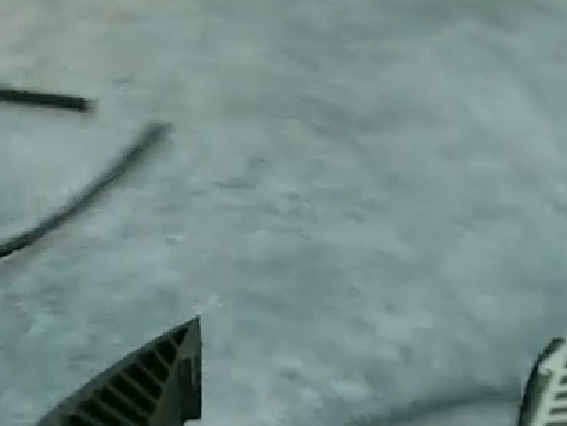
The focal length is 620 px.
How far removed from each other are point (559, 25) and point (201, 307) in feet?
0.47

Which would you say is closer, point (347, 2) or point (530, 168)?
point (530, 168)

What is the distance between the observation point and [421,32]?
213mm

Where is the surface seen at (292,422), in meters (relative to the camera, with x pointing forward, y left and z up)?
(0.173, -0.003, -0.059)

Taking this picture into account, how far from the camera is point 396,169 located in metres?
0.20

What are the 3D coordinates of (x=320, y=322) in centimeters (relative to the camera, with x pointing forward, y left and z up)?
(18.1, -1.1, -3.2)

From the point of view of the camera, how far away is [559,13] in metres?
0.21

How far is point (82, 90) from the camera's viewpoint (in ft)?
0.69

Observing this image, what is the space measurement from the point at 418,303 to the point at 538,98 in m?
0.07

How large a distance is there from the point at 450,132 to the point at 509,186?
0.02 m

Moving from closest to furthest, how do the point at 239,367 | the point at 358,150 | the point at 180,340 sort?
the point at 180,340, the point at 239,367, the point at 358,150

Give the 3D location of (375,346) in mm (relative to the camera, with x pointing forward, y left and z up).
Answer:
(178, -26, -38)

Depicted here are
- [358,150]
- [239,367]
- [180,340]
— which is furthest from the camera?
[358,150]

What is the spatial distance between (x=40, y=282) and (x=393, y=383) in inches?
4.34

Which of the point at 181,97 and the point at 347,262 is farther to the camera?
the point at 181,97

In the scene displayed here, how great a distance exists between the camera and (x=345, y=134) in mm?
201

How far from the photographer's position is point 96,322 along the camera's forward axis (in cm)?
18.4

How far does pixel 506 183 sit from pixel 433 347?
5.5 centimetres

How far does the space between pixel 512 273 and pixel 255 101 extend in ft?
0.31

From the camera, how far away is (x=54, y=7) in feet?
0.73

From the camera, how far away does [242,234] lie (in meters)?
0.19

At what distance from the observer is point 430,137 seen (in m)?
0.20
